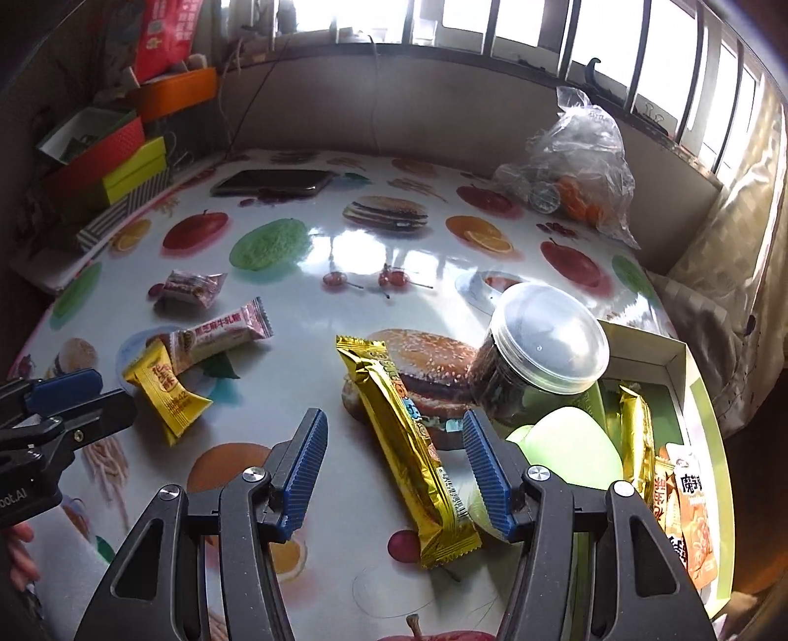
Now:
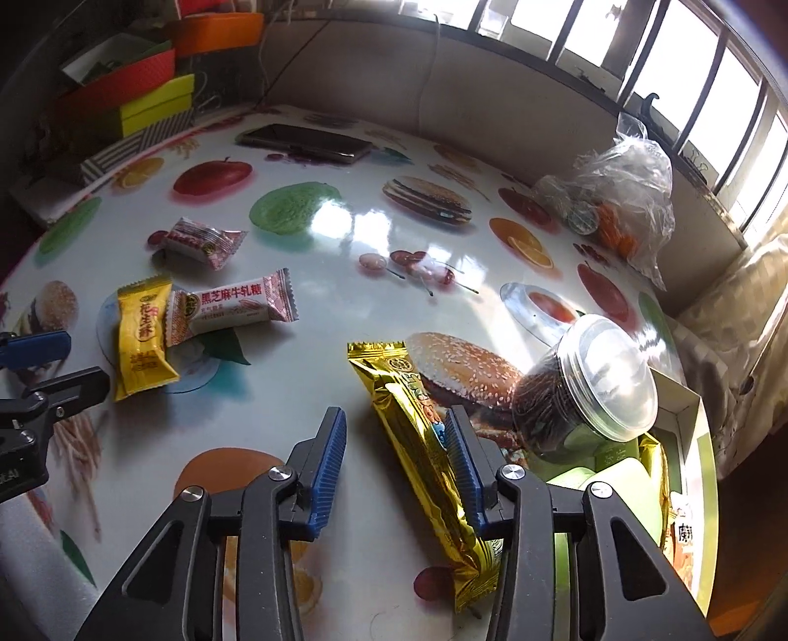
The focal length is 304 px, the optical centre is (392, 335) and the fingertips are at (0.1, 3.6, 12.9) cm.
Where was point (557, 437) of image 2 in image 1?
[514, 401]
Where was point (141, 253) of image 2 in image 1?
[144, 304]
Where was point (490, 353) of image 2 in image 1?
[446, 338]
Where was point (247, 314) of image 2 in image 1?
[233, 338]
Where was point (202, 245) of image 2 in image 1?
[192, 290]
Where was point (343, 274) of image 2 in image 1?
[310, 294]
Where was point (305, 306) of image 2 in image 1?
[280, 324]
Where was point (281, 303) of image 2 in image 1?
[259, 325]
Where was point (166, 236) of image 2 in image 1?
[162, 288]
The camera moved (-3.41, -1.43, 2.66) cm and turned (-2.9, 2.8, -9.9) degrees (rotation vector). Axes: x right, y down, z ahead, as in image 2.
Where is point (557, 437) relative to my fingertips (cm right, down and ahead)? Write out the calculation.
In image 1: (514, 401)
Lens distortion: too large to triangulate
Depth by eye ~ 13.6 cm
Right of the camera ~ 8.6 cm
Down from the camera ~ 5.3 cm
From the fingertips = (right, down, depth) - fingertips = (8.6, 5.3, 13.6) - (0.1, 3.6, 12.9) = (8.5, 1.7, 0.7) cm
If I closed now, would that point be between the fingertips? no
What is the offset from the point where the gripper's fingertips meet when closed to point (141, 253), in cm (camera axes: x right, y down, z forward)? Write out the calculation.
In image 1: (144, 304)
Lens distortion: too large to triangulate
Depth by eye ~ 16.3 cm
Right of the camera ~ -18.7 cm
Down from the camera ~ -6.2 cm
From the fingertips = (right, down, depth) - fingertips = (-18.7, -6.2, 16.3) - (0.1, 3.6, 12.9) = (-18.8, -9.8, 3.4) cm
If I closed now, would that point be between the fingertips? no
